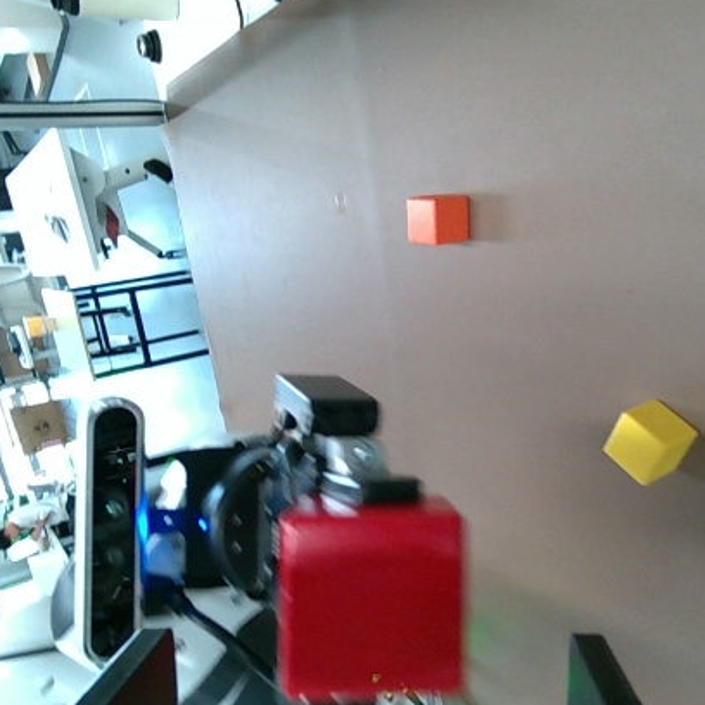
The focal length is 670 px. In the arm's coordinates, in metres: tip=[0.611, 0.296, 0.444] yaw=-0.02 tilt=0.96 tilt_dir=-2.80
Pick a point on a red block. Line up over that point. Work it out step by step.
Red block: at (372, 597)
Spot straight below the gripper: (417, 628)
Gap right in the image ≈ -0.009 m
Gap up in the image ≈ 0.007 m
Image right, in the arm's axes = (cos(yaw), sin(yaw)) = (cos(-0.02), sin(-0.02)) = (1.000, -0.020)
Image up, in the arm's axes = (-sin(yaw), cos(yaw)) = (0.020, 1.000)
Move = gap right × image right + gap up × image up = -0.009 × (1.000, -0.020) + 0.007 × (0.020, 1.000) = (-0.009, 0.007) m
Goal = tip + move = (0.611, 0.296) + (-0.009, 0.007) = (0.602, 0.303) m
Distance to move = √((-0.009)² + 0.007²) = 0.011 m
Lined up before moving (within 0.02 m)? 0.011 < 0.02, so yes
